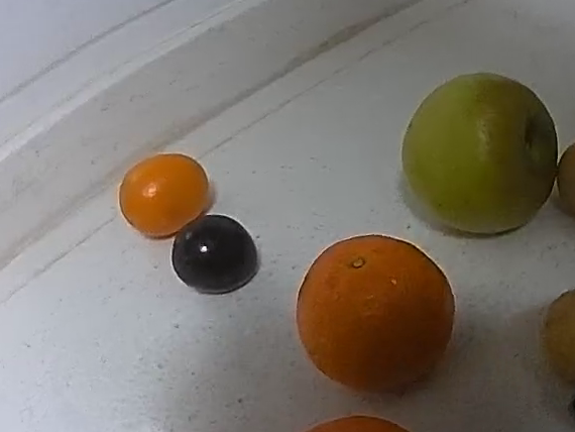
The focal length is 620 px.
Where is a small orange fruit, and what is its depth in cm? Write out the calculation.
Pixel: (374, 315)
Opposite edges: (296, 307), (453, 319)
Size in pixels = sqrt((453 - 296)^2 + (319 - 307)^2) = 157 px
Real size: about 3.9 cm
Distance = focal length * real size / size in pixels = 620 * 3.9 / 157 = 15.4 cm
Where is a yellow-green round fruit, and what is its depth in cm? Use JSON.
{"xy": [480, 142], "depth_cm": 16.6}
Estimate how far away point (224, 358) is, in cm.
18.5
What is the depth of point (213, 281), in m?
0.193
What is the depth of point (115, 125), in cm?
26.5
